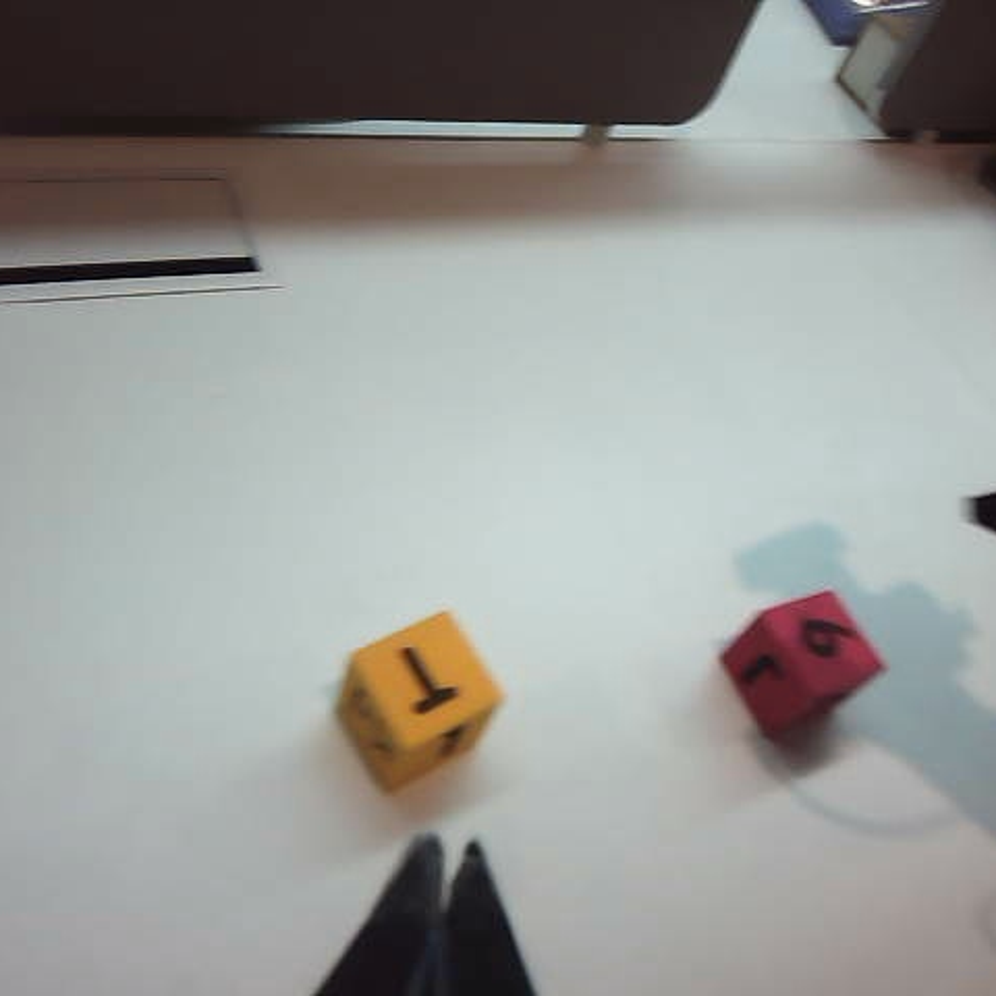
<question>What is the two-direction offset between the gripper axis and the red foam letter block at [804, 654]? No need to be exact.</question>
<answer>right: 0.14 meters and down: 0.22 meters</answer>
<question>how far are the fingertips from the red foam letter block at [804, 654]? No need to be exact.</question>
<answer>approx 0.40 meters</answer>
